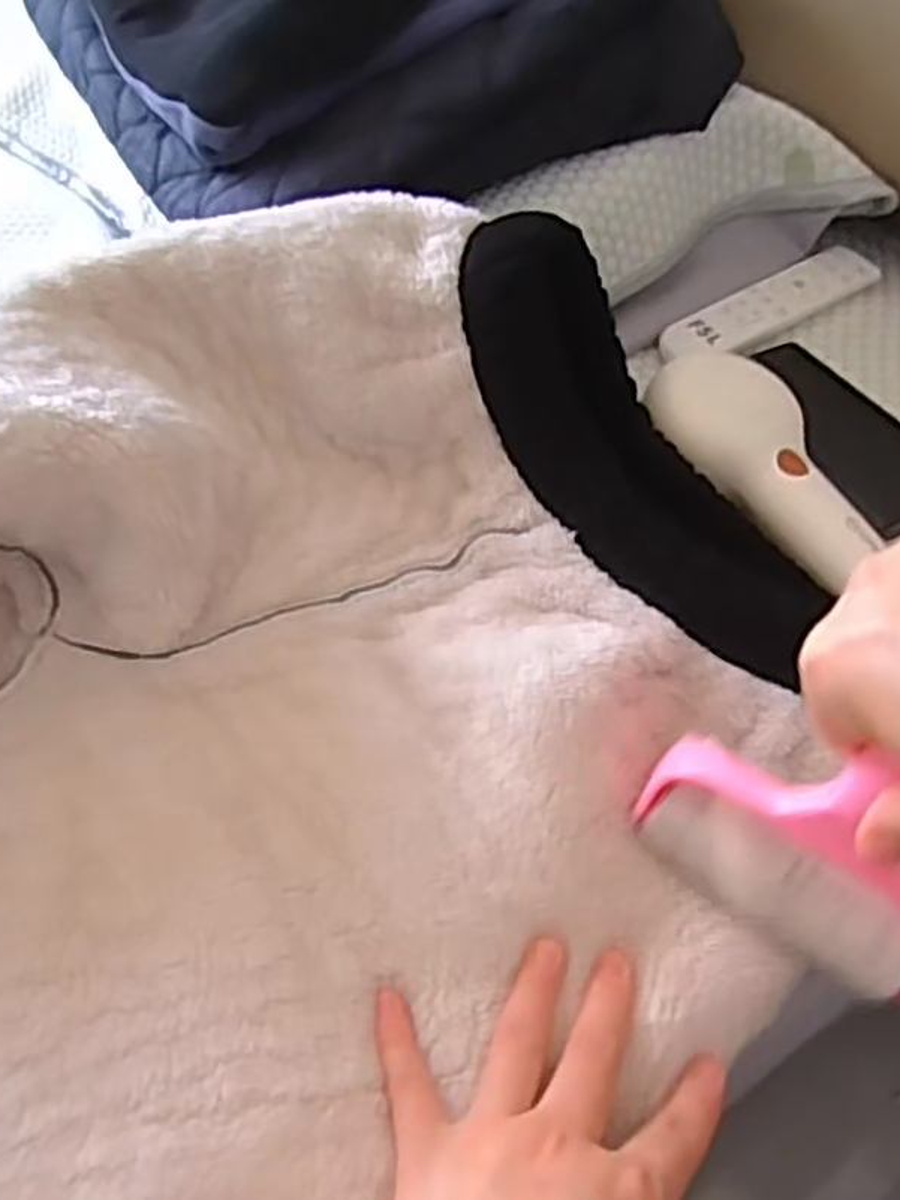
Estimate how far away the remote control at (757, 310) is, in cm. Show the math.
Opposite edges: (664, 359), (866, 258)
True size parallel to the image plane ~ 13.8 cm
Size in the image = sqrt((866 - 664)**2 + (359 - 258)**2) = 226 px
Focal length ~ 1000 px
Distance from the camera = focal length * true size / size in the image = 1000 * 13.8 / 226 = 61.1 cm
